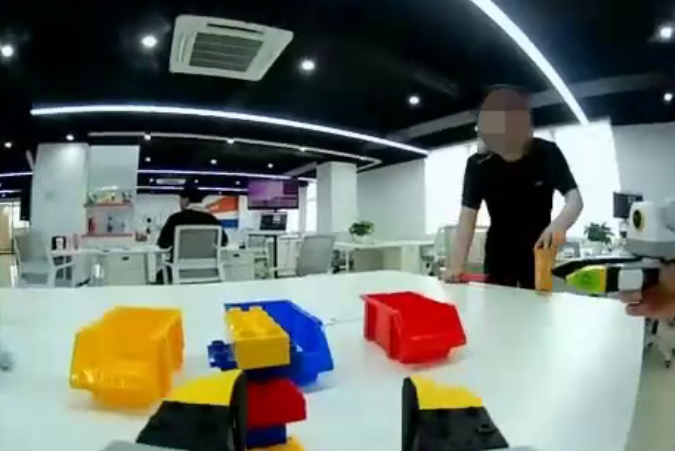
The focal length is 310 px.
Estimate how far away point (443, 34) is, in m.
2.384
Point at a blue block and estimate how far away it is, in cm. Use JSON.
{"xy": [260, 436], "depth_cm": 18.5}
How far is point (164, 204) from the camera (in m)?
4.939
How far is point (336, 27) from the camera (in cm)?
240.4
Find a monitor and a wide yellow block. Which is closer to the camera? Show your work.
Monitor: at (268, 194), depth ≈ 358.4 cm
Wide yellow block: at (260, 342), depth ≈ 17.0 cm
Depths: 17.0 < 358.4
Answer: wide yellow block
